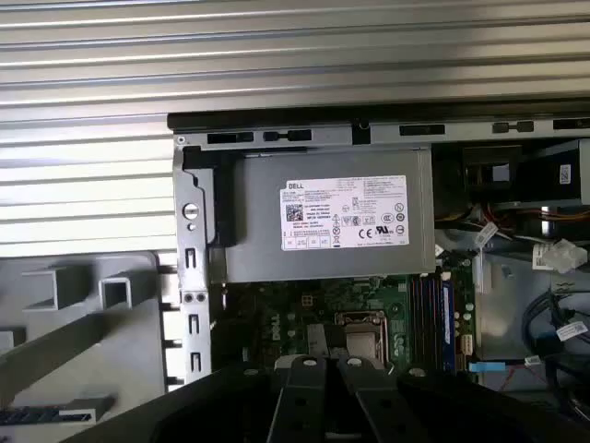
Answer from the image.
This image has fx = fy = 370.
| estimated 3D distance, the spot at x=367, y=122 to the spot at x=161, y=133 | 24.4 centimeters |
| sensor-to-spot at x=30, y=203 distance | 37.7 centimeters |
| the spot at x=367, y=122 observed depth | 21.2 centimeters |
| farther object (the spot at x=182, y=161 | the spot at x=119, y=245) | the spot at x=119, y=245 |
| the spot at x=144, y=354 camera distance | 37.6 centimeters |
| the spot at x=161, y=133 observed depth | 37.3 centimeters |
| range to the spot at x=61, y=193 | 37.7 centimeters |
